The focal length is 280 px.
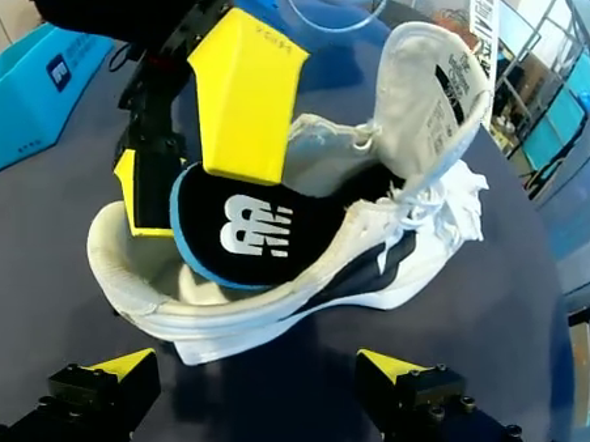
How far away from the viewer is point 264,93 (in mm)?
68

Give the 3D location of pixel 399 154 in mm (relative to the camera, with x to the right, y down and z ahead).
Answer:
(55, -35, 136)

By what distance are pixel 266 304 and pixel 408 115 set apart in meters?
0.112

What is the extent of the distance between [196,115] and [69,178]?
0.172m

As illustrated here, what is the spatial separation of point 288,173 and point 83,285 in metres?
0.199

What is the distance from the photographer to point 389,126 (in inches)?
5.42

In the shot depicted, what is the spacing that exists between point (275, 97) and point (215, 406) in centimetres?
18.7

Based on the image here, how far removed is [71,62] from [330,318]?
1.717 ft

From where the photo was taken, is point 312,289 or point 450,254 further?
point 450,254

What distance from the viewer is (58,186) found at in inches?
9.27

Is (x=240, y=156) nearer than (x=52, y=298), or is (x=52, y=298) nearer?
(x=240, y=156)

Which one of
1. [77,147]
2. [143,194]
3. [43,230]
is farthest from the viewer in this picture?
[77,147]

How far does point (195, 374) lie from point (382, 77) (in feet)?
0.721

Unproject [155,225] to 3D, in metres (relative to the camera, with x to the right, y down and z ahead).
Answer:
(-0.052, 0.001, 0.093)

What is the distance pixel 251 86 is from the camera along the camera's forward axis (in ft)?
0.217

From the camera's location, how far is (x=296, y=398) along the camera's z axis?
0.163 metres

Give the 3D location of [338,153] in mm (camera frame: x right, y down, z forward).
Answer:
(24, -37, 150)

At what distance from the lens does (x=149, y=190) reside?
9.4 cm

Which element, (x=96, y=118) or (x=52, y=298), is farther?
(x=96, y=118)

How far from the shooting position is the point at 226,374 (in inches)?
6.55

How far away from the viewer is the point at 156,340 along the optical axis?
6.74 inches

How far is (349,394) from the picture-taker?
0.546 ft

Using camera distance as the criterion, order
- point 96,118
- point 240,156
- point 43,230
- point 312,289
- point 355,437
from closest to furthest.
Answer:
point 240,156 < point 312,289 < point 355,437 < point 43,230 < point 96,118
